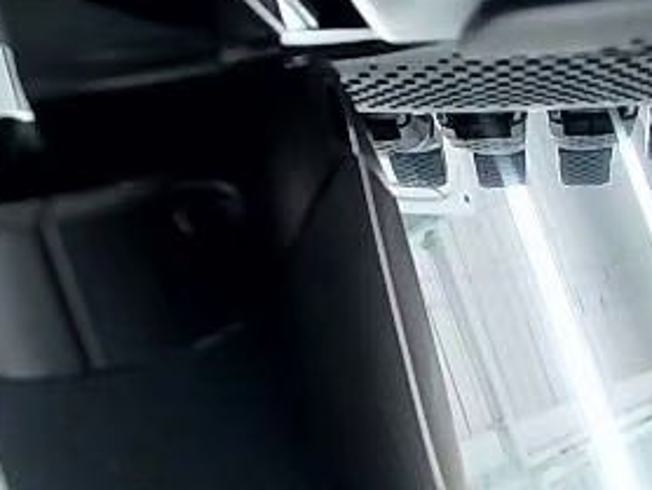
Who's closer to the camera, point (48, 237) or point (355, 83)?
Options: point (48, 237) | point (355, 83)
point (48, 237)
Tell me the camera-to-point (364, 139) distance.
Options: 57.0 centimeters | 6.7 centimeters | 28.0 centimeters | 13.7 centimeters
6.7 centimeters
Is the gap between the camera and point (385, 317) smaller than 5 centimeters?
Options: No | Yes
No
